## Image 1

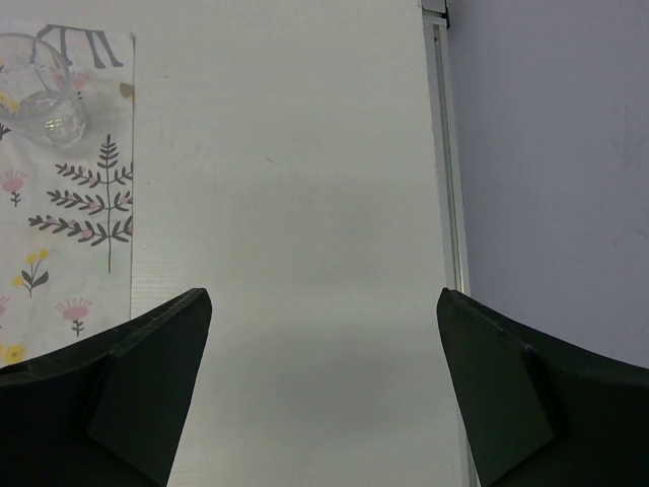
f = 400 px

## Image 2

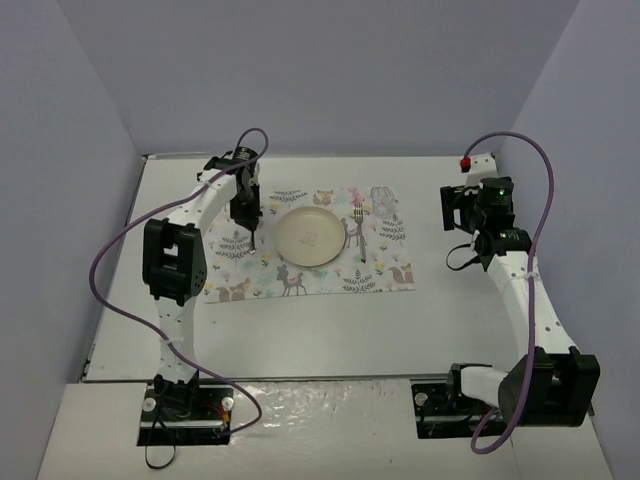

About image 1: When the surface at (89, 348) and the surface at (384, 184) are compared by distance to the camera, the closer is the surface at (89, 348).
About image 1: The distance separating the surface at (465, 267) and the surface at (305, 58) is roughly 28 cm.
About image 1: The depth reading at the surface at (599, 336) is 32 cm.
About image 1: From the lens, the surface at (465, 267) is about 43 cm away.
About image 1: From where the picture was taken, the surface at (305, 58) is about 41 cm away.
